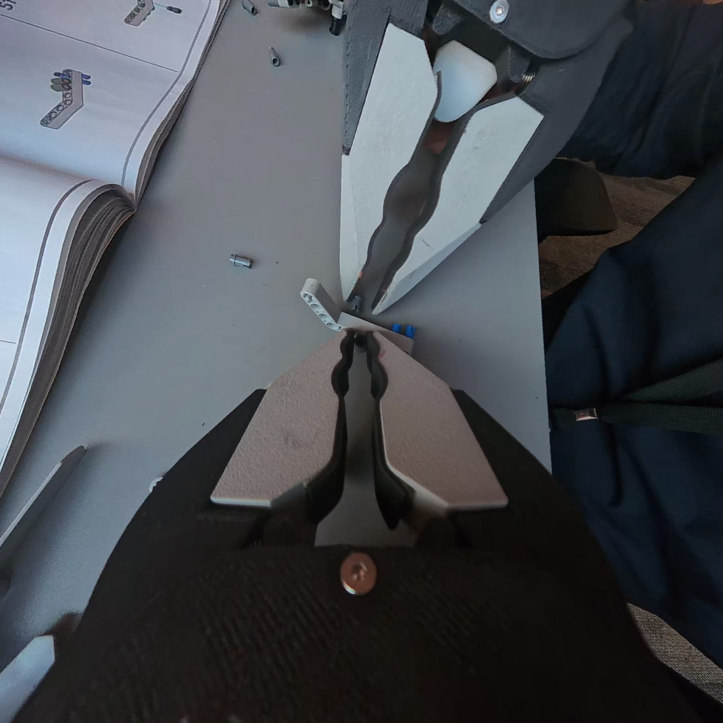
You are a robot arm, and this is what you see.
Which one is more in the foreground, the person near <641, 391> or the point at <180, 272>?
the point at <180, 272>
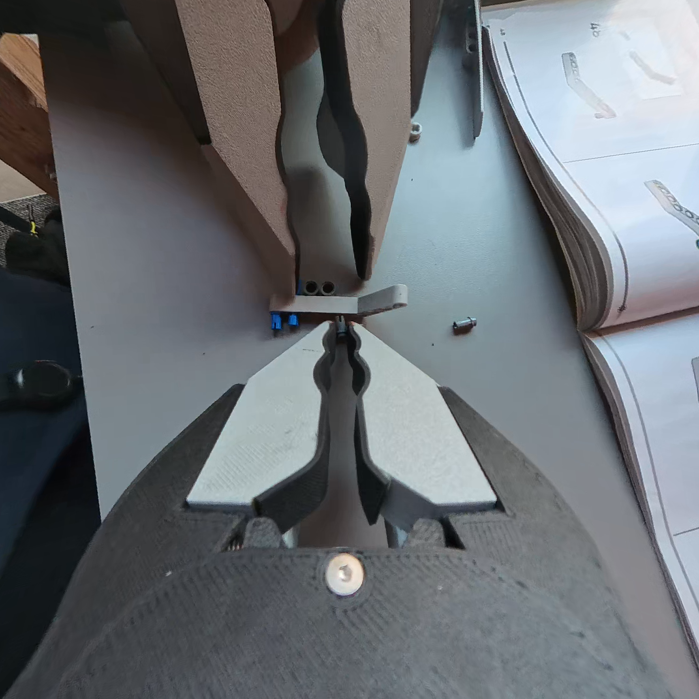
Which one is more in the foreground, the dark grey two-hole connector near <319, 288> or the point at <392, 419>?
the point at <392, 419>
